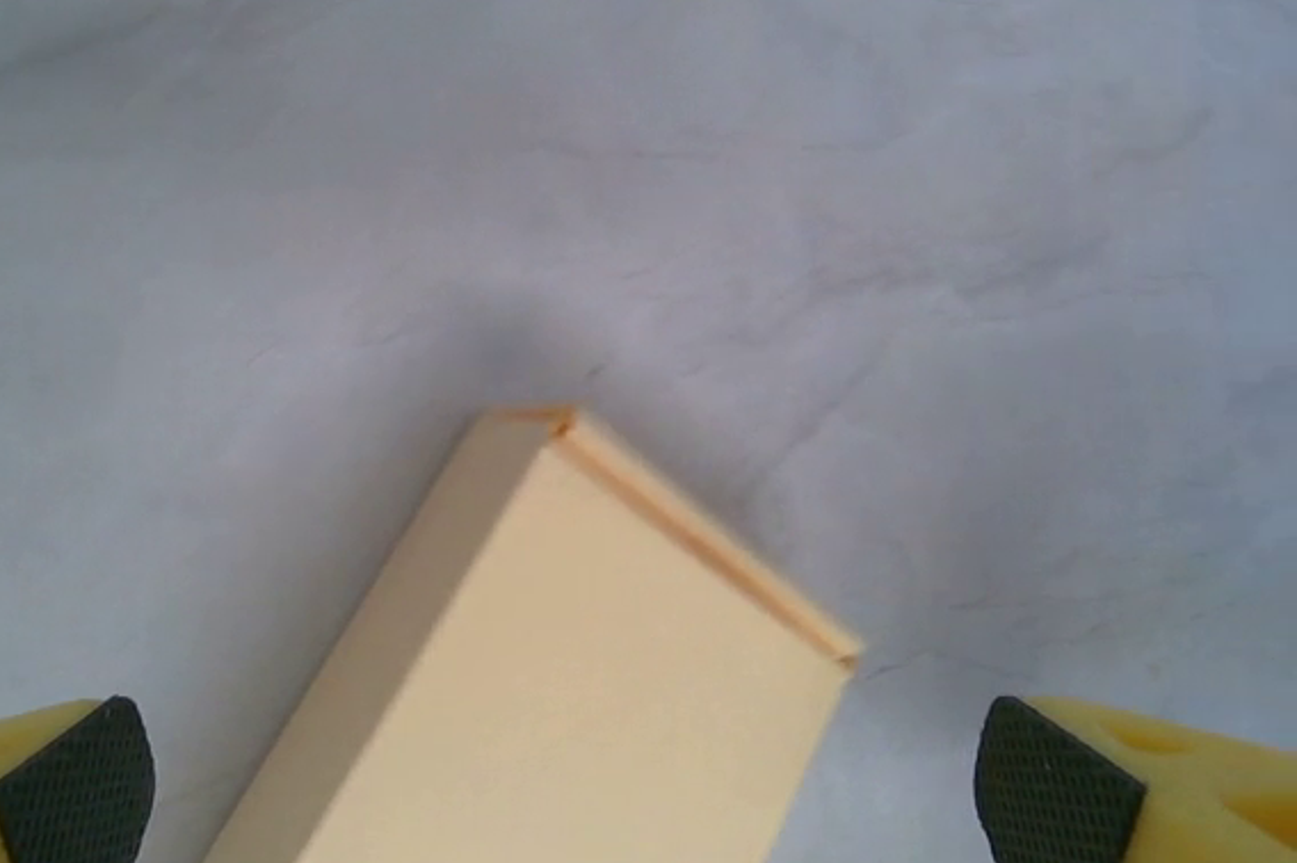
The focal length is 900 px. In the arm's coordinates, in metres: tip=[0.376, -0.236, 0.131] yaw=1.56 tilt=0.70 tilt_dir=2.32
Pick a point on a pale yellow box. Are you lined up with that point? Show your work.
Pale yellow box: pixel (549, 745)
Spot straight below the gripper: (278, 580)
Error right in the image ≈ 0.040 m
Error up in the image ≈ -0.030 m
Image right, in the arm's axes = (cos(yaw), sin(yaw)) = (cos(1.56), sin(1.56)) = (0.011, 1.000)
Image up, in the arm's axes = (-sin(yaw), cos(yaw)) = (-1.000, 0.011)
Move = error right · image right + error up · image up = 0.040 · (0.011, 1.000) + (-0.030) · (-1.000, 0.011) = (0.030, 0.040) m
Goal = tip + move = (0.376, -0.236) + (0.030, 0.040) = (0.406, -0.196) m
Distance to move = √(0.030² + 0.040²) = 0.050 m
Lined up (within 0.02 m)? 0.050 ≥ 0.02, so no
